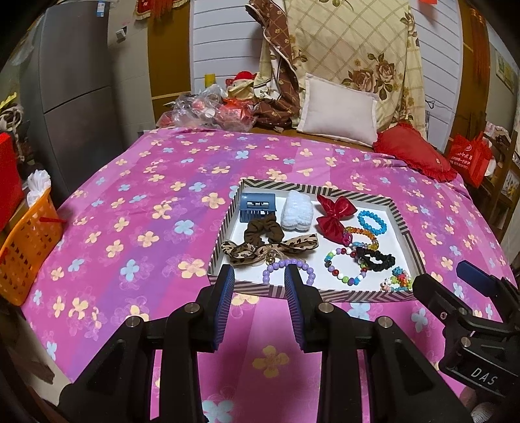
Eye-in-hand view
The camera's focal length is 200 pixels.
Real dimensions only: which is smaller, the white pillow near (338, 110) or the white fluffy clip near (297, 211)?
(A) the white fluffy clip
(B) the white pillow
Answer: (A)
Moving the white fluffy clip near (297, 211) horizontally to reach the red cushion near (415, 152): right or left?
(A) right
(B) left
Answer: (A)
To reach the red cushion near (415, 152), does the brown scrunchie near (263, 231) need to go left or right, judging by the image?
(A) right
(B) left
Answer: (A)
Does sliding the white pillow near (338, 110) across to the brown scrunchie near (263, 231) bring it closer to the camera or take it farther from the camera?
(A) closer
(B) farther
Answer: (A)
